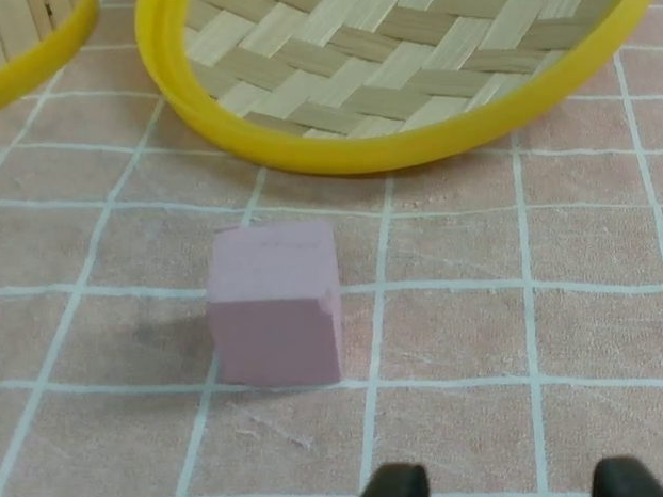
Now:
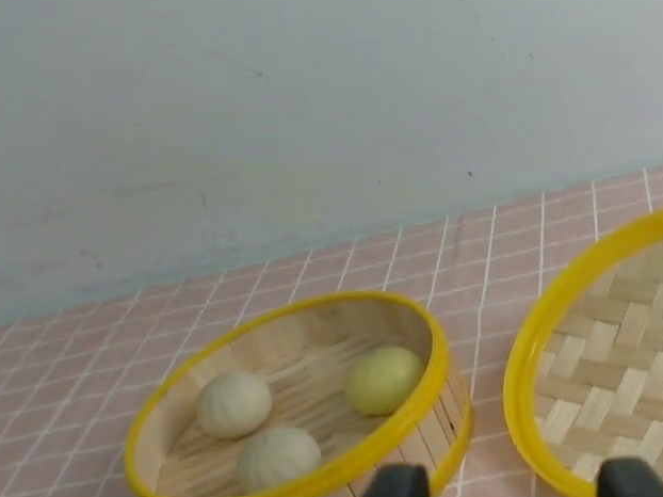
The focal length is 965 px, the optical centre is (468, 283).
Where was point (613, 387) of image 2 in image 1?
[307, 8]
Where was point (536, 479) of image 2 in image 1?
[164, 107]
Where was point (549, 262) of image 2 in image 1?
out of view
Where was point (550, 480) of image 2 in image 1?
[179, 102]
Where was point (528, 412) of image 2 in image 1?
[174, 19]
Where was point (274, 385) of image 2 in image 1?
out of view
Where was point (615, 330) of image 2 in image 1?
out of view
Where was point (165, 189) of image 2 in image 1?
out of view
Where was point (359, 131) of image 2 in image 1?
out of view
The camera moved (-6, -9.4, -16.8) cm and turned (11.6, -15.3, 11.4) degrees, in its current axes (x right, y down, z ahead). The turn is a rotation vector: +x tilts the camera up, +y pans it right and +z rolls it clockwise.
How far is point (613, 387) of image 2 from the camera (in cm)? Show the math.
In image 1: (307, 8)
Lens distortion: small
Corrected for the turn = (307, 8) rotated by (-11.6, 15.3, -11.4) degrees = (537, 223)
Shift in y = 223 − 387 = -164 px
Pixels from centre = 223 − 283 = -60 px
Depth = (focal length × move down − pixels from centre × move ahead) / shift = (965 × (-9.4) − (-60) × (-16.8)) / (-164) = (-9071 − 1008) / (-164) = -10079 / (-164) = 61.5 cm
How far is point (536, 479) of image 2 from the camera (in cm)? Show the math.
In image 1: (164, 107)
Lens distortion: small
Corrected for the turn = (164, 107) rotated by (-11.6, 15.3, -11.4) degrees = (424, 343)
Shift in y = 343 − 479 = -136 px
Pixels from centre = 343 − 283 = 60 px
Depth = (focal length × move down − pixels from centre × move ahead) / shift = (965 × (-9.4) − 60 × (-16.8)) / (-136) = (-9071 − (-1008)) / (-136) = -8063 / (-136) = 59.3 cm
